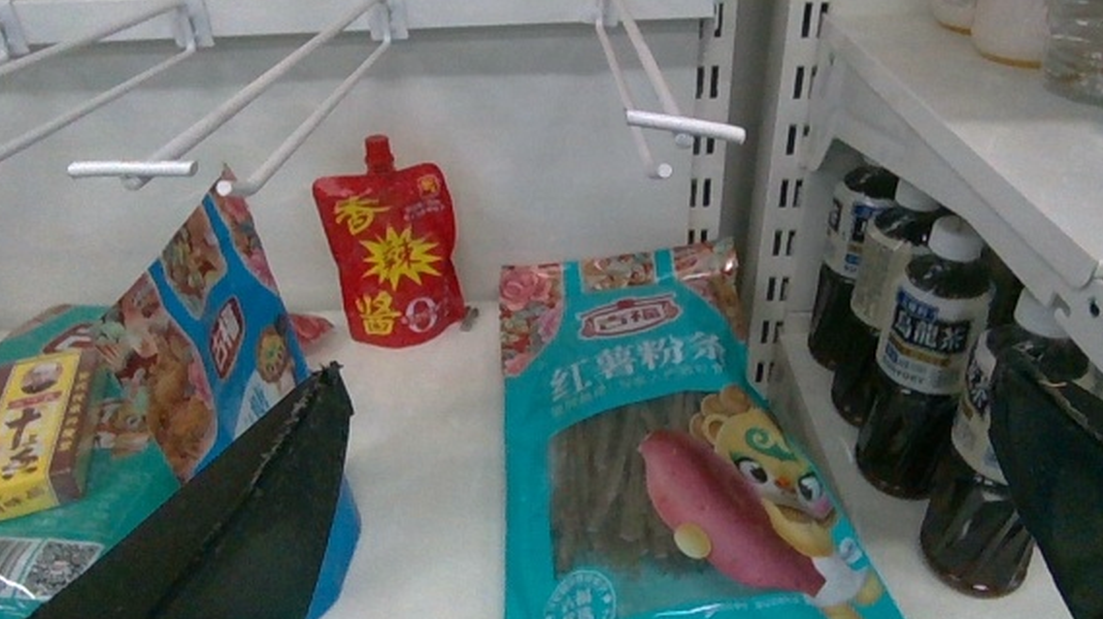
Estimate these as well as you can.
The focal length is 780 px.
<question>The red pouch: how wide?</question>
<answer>Just about 95 mm.</answer>
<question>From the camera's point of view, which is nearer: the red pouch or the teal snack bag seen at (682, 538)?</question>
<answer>That's the teal snack bag.</answer>
